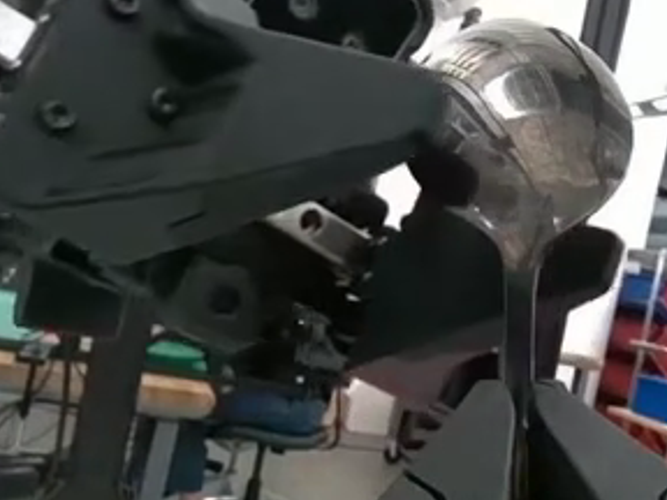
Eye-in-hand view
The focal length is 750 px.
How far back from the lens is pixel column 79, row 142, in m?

0.134 m.

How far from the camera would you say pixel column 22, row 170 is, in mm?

133 mm.

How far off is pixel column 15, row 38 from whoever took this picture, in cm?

14.2 cm.

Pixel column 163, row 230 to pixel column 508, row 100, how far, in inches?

2.6 in.

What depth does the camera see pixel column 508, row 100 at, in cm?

11.2 cm.

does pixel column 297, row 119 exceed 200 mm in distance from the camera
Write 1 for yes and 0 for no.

0

